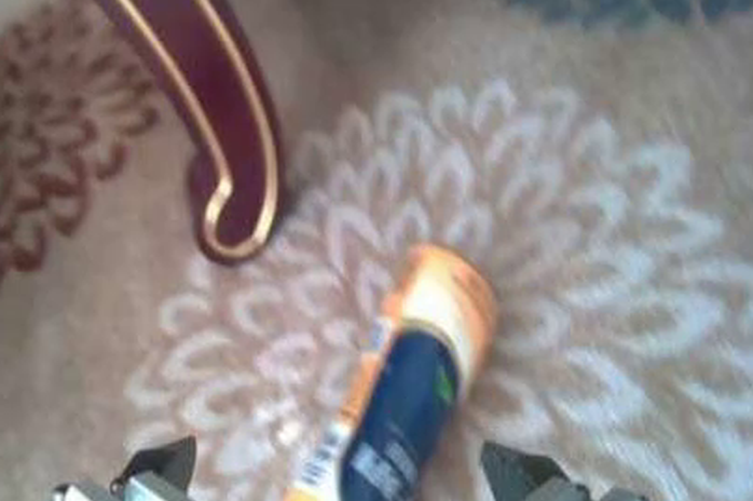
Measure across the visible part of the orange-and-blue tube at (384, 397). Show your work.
Physical size ≈ 5.5 cm
Endpoints: (351, 380), (444, 427)
Size in pixels = √((444 - 351)² + (427 - 380)²) = 104 px
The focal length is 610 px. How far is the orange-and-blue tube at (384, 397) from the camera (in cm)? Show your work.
Depth = focal length · physical size / size in pixels = 610 · 5.5 / 104 = 32.3 cm
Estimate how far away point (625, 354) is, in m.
0.355
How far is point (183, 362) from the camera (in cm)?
47.4
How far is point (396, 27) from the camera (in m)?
0.627
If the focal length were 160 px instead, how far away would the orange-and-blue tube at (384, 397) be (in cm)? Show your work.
Depth = focal length · physical size / size in pixels = 160 · 5.5 / 104 = 8.5 cm
